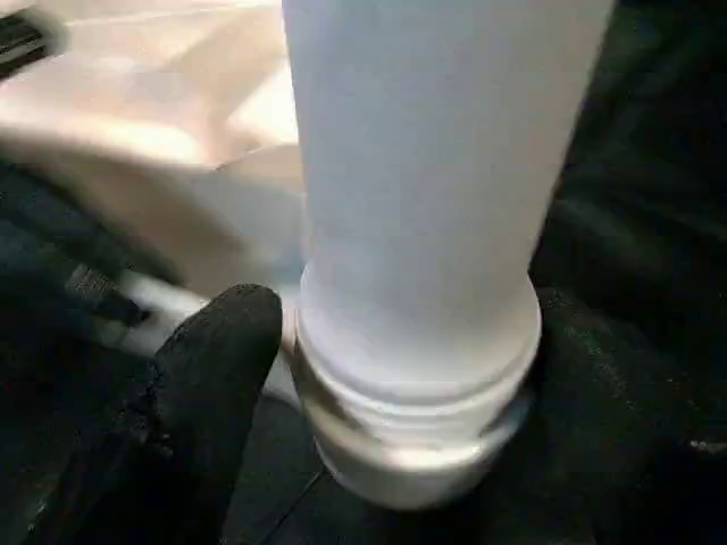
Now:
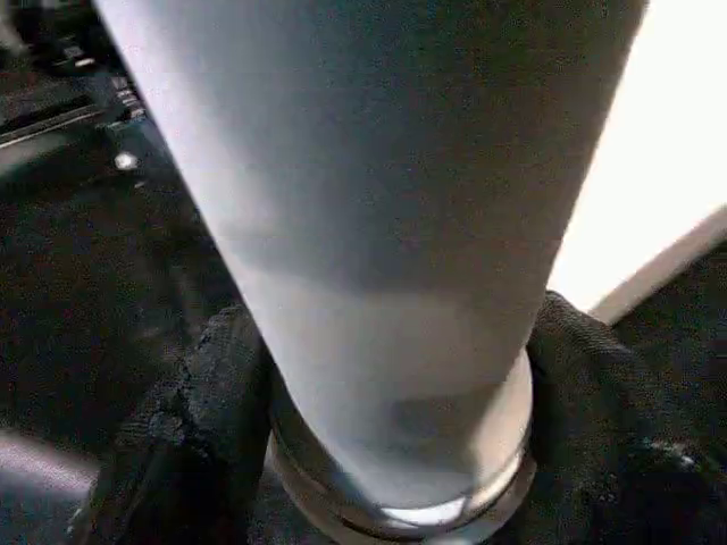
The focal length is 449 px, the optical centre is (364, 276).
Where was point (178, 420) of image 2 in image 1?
on the gripper
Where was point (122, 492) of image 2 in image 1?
on the gripper
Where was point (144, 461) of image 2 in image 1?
on the gripper
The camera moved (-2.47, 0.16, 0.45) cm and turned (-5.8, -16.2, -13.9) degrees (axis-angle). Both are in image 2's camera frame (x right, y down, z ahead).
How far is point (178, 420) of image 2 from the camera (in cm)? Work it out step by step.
Match in image 1: it moves with the camera, so can't triangulate
Depth: about 6.7 cm
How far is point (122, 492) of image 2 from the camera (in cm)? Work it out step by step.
Match in image 1: it moves with the camera, so can't triangulate
Depth: about 5.8 cm
